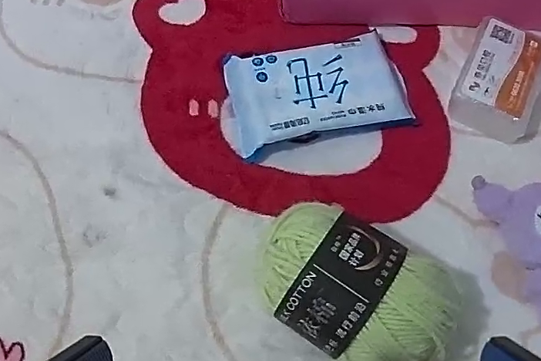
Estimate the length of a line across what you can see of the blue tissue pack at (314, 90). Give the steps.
Physical size ~ 13.0 cm
Edges: (224, 112), (397, 71)
Size in pixels = sqrt((397 - 224)**2 + (112 - 71)**2) = 178 px
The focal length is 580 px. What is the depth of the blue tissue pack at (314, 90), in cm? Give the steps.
Depth = focal length * physical size / size in pixels = 580 * 13.0 / 178 = 42.4 cm
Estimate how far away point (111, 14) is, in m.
0.448
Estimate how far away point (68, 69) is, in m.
0.429
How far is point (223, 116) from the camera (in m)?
0.410
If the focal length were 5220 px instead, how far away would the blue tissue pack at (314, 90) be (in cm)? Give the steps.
Depth = focal length * physical size / size in pixels = 5220 * 13.0 / 178 = 381.2 cm
